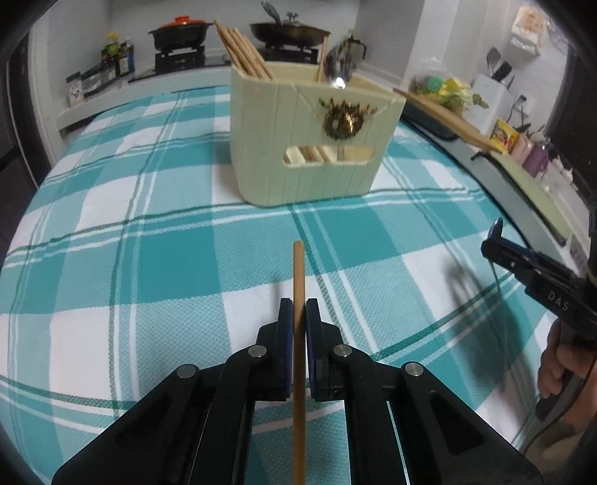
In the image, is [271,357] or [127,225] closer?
[271,357]

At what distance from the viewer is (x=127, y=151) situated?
269 millimetres

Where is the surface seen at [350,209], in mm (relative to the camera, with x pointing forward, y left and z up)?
(243, -58, 41)

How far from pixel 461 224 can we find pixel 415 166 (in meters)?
0.14

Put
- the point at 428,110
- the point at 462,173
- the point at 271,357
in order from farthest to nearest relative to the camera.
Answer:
the point at 428,110 > the point at 462,173 > the point at 271,357

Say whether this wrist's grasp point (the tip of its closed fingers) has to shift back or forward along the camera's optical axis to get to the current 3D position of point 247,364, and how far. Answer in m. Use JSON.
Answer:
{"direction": "back", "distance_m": 0.068}

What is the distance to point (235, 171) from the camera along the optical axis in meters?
0.25

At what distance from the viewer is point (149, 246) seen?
0.18 m

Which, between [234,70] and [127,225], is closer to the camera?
[234,70]

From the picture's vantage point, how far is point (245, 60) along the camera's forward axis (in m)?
0.18

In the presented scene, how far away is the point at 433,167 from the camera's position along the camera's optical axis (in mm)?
360

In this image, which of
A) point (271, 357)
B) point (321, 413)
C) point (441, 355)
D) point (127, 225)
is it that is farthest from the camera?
point (127, 225)

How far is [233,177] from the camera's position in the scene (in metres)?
0.25

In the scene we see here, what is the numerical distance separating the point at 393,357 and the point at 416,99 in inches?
24.56

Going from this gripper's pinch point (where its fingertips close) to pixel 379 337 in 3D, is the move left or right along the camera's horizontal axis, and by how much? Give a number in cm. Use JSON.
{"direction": "right", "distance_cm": 6.3}

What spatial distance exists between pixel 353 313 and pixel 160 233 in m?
0.18

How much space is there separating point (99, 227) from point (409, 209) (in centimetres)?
36.1

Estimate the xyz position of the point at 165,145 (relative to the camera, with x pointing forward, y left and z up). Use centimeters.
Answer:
(28.4, 19.8, 15.4)

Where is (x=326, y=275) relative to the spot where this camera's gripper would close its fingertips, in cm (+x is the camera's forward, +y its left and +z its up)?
(5.6, -2.5, 1.2)

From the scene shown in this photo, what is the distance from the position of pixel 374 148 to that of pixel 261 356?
0.21 metres

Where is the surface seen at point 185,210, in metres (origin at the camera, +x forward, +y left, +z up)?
(0.208, 0.110, 0.036)

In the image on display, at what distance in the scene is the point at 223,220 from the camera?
20.7cm

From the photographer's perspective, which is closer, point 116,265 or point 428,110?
point 116,265

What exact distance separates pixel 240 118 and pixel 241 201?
8.6 centimetres

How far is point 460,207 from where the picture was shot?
0.30m

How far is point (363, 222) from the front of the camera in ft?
0.76

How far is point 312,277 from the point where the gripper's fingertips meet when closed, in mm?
55
